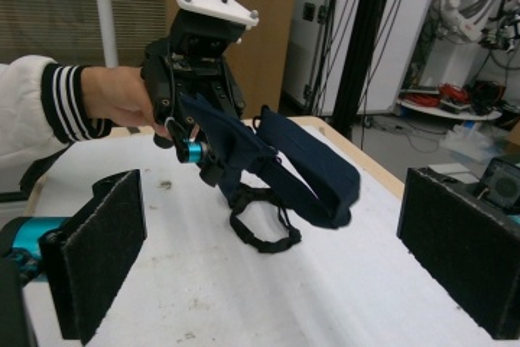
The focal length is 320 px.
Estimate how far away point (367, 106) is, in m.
2.42
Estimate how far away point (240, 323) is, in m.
0.29
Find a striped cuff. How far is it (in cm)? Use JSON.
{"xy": [75, 127], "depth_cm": 33.9}
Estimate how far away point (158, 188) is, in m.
0.46
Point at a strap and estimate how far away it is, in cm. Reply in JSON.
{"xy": [250, 194], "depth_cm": 43.9}
